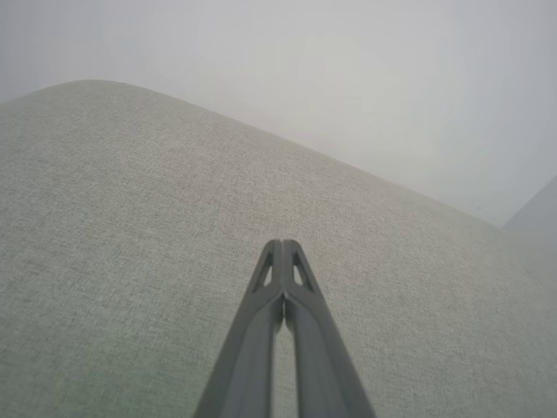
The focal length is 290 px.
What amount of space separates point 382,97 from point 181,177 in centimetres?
48.7

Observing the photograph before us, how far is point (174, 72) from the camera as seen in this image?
602 mm

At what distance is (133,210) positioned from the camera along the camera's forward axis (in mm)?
233

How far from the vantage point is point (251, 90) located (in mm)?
609

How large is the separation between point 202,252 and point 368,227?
0.186 metres

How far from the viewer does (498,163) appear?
0.651 m

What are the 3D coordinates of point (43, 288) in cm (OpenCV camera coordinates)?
(-13.9, 4.7, 16.9)

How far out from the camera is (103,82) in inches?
17.58

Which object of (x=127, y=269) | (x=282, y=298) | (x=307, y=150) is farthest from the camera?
(x=307, y=150)

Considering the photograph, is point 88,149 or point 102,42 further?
point 102,42

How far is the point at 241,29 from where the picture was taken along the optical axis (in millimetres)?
542

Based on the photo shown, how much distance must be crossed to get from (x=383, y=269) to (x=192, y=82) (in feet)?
1.820

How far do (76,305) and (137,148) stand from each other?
0.181 meters

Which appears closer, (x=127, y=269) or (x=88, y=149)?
(x=127, y=269)

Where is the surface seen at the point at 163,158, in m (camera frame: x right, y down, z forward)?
(-0.121, -0.053, 0.300)

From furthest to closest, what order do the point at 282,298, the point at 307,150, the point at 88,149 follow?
1. the point at 307,150
2. the point at 88,149
3. the point at 282,298

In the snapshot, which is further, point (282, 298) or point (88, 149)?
point (88, 149)

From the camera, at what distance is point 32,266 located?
0.177 meters

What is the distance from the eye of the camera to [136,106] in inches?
15.16

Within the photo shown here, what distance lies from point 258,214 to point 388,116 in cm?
47.5

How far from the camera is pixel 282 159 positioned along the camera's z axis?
381 millimetres

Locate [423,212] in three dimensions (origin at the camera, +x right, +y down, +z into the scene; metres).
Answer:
(0.208, 0.005, 0.401)

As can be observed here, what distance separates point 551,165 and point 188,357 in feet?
2.853
